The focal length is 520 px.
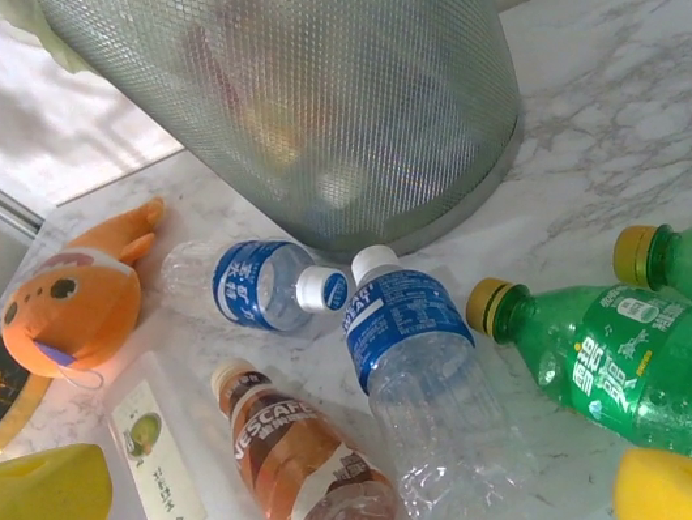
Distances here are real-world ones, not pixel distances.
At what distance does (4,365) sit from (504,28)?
60.3 centimetres

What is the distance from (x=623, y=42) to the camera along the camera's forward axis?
0.367 m

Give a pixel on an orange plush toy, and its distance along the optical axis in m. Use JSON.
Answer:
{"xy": [72, 303], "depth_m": 0.426}

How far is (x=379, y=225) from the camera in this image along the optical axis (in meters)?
0.339

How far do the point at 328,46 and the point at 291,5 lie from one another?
2.5 cm

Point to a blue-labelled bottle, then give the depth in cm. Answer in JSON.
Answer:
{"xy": [419, 363], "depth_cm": 23.5}

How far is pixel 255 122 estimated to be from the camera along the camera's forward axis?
0.896 feet

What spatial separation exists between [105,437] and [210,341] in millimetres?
120

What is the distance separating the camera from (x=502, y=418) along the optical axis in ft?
0.711

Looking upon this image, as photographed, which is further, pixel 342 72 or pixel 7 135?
pixel 7 135

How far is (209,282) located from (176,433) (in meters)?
0.110

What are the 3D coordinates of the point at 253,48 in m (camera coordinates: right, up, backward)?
(-0.042, 0.096, -0.237)

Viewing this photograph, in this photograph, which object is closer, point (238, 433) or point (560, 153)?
point (238, 433)

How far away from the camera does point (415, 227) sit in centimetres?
34.3

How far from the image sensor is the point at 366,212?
0.330 metres

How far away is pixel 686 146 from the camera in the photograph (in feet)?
0.964

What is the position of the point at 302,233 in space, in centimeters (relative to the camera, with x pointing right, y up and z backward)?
(-3.1, 1.9, -36.8)

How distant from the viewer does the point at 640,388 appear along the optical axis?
0.606ft

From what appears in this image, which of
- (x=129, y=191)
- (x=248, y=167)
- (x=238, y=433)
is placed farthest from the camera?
(x=129, y=191)
